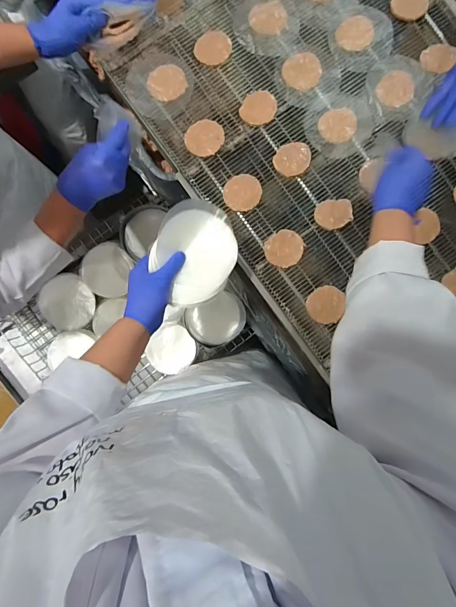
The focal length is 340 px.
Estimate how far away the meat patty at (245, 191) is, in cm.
62.2
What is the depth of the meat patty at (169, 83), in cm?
62.4
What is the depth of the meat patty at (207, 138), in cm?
62.2
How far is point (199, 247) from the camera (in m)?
0.51
